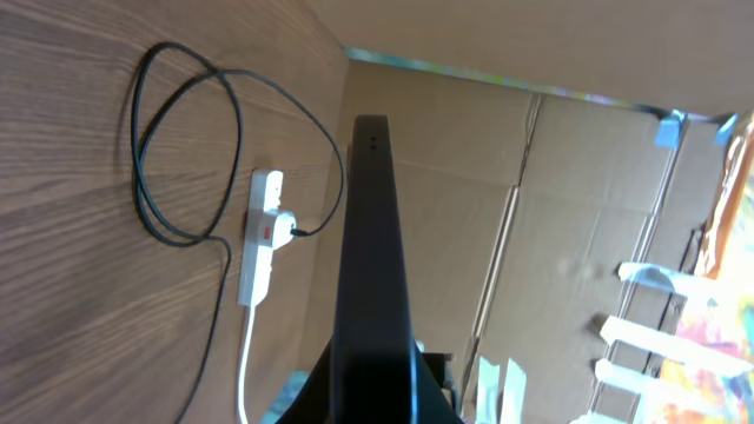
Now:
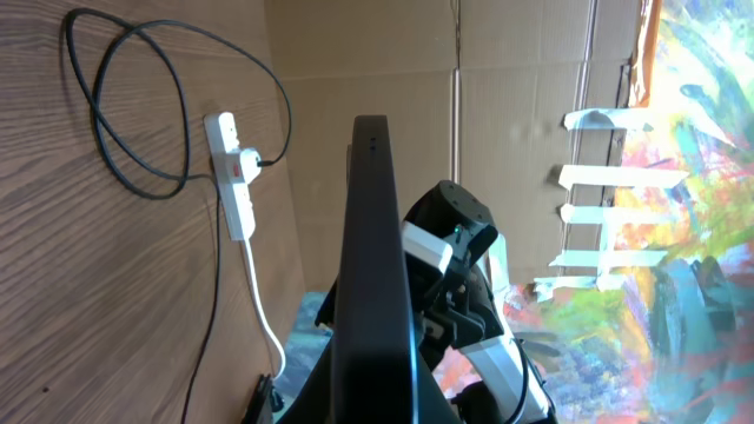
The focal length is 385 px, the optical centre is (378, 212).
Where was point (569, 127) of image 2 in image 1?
[623, 278]
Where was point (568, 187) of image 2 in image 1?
[609, 342]
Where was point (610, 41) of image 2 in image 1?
[684, 202]
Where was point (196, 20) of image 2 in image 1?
[279, 78]
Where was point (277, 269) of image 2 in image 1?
[274, 340]
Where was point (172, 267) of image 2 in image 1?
[161, 324]
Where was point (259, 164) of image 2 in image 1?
[293, 232]
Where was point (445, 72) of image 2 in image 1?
[504, 186]
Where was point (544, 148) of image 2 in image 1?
[591, 292]
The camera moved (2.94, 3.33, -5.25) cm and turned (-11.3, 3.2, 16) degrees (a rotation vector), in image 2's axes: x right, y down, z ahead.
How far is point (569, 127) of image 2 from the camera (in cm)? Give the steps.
Same point in image 1: (623, 278)
Lens distortion: small
Corrected for the turn = (623, 278) rotated by (11.3, -3.2, -16) degrees = (593, 137)
Parallax in x = 593 - 569 = 24 px
Pixels from centre = 593 - 378 = 215 px
Depth = (focal length · move right - pixels from centre · move ahead) / parallax = (385 · 2.94 - 215 · (-5.25)) / 24 = (1131.9 - (-1128.75)) / 24 = 2260.65 / 24 = 94.2 cm
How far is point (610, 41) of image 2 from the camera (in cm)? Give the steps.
Same point in image 1: (684, 202)
Lens distortion: small
Corrected for the turn = (684, 202) rotated by (11.3, -3.2, -16) degrees = (639, 45)
Parallax in x = 639 - 610 = 29 px
Pixels from centre = 639 - 378 = 261 px
Depth = (focal length · move right - pixels from centre · move ahead) / parallax = (385 · 2.94 - 261 · (-5.25)) / 29 = (1131.9 - (-1370.25)) / 29 = 2502.15 / 29 = 86.3 cm
